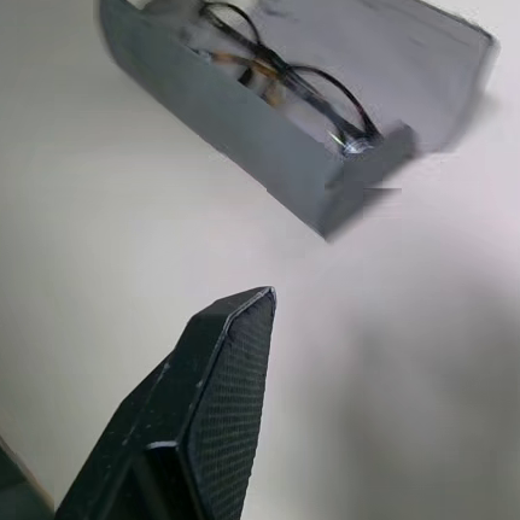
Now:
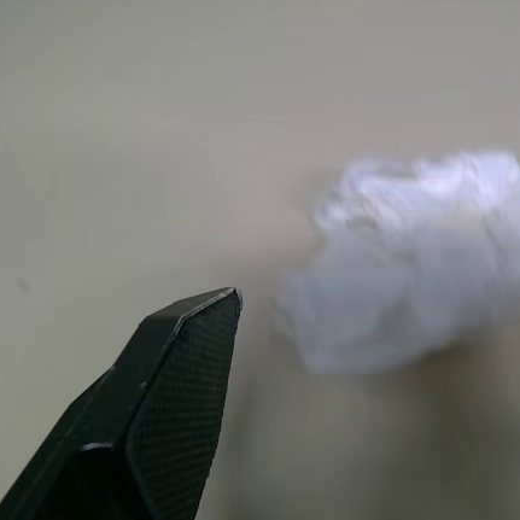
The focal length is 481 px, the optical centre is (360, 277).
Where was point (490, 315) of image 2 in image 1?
out of view
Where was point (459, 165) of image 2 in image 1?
out of view
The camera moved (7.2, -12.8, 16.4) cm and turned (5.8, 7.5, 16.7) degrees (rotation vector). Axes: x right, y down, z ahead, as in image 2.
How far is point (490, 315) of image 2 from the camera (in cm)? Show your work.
Match in image 1: out of view, so can't triangulate
Estimated depth ≈ 12.3 cm
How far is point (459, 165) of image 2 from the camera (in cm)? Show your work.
Match in image 1: out of view, so can't triangulate
Estimated depth ≈ 14.6 cm
